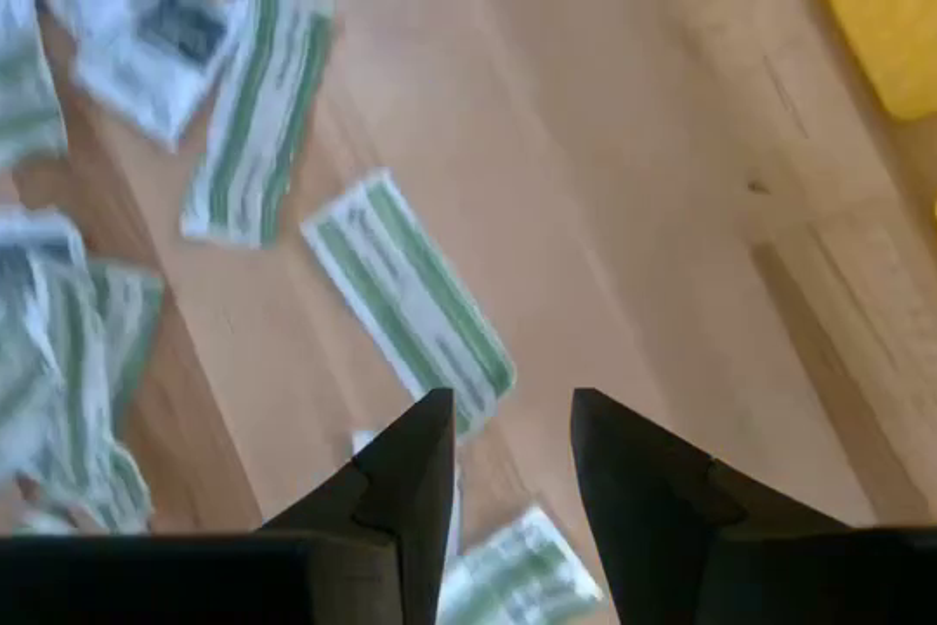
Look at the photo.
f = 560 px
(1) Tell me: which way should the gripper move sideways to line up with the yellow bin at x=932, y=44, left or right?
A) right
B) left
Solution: A)
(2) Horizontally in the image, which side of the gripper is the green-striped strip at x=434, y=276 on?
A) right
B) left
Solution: B)
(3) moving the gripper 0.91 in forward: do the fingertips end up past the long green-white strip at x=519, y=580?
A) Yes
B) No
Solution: B)
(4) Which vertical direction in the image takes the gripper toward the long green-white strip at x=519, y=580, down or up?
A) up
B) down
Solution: B)
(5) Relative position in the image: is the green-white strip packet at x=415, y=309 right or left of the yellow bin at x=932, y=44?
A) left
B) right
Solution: A)
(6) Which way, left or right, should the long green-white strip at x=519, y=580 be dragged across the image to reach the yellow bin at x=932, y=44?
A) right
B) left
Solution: A)
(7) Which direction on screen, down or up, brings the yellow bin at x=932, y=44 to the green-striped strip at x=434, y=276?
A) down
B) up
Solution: A)
